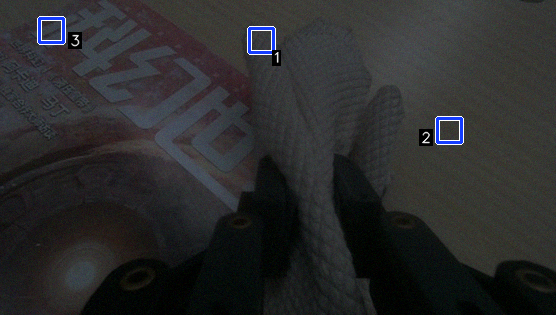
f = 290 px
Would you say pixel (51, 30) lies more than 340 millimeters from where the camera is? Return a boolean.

false

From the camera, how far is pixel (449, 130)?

The distance between the camera and pixel (449, 130) comes out to 151 millimeters.

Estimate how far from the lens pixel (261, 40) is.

Seen from the camera, pixel (261, 40) lies at a depth of 98 millimeters.

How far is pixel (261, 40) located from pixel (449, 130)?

Measured in 3D, the distance from pixel (261, 40) to pixel (449, 130) is 113 millimeters.

